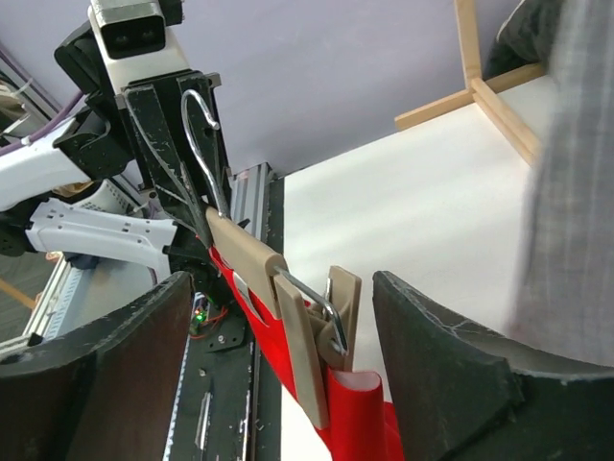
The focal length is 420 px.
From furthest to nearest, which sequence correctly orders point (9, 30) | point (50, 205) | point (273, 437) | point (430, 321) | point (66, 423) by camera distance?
point (9, 30), point (50, 205), point (273, 437), point (430, 321), point (66, 423)

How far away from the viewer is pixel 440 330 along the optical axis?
0.298 ft

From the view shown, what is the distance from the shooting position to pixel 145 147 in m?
0.31

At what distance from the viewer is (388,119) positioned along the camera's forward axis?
2.605ft

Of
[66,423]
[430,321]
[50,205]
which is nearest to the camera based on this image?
[66,423]

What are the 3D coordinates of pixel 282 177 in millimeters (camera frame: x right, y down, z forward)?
(-53, -113, 884)

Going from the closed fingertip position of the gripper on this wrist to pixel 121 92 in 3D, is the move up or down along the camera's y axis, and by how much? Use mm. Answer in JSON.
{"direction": "up", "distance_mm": 118}

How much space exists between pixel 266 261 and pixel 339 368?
0.05m

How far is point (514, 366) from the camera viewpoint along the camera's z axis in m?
0.07

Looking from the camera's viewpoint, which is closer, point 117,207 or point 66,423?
point 66,423

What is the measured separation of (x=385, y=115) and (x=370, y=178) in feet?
0.54

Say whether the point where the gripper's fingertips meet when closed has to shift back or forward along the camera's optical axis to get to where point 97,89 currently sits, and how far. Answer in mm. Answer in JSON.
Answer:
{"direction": "forward", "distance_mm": 214}

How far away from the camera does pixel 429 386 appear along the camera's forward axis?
0.09 meters

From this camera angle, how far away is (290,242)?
683mm

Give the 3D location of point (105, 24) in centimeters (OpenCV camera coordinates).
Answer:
(-12.8, -13.1, 25.6)

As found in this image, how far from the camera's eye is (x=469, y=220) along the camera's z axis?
558mm

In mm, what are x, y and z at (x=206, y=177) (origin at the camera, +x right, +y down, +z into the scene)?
(-74, -39, 300)

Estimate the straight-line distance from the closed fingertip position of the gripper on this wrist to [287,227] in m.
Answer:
0.56

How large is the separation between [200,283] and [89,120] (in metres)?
0.26

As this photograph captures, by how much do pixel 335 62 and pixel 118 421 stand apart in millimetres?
715

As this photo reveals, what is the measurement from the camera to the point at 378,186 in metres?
0.67

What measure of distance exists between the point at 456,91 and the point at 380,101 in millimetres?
134

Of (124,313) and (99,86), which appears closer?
(124,313)

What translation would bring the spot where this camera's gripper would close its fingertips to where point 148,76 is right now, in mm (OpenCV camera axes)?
(-106, -129, 146)

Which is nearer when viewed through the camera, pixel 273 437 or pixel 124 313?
pixel 124 313

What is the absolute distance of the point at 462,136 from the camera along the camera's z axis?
659 millimetres

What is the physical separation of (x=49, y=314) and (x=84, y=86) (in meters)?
0.66
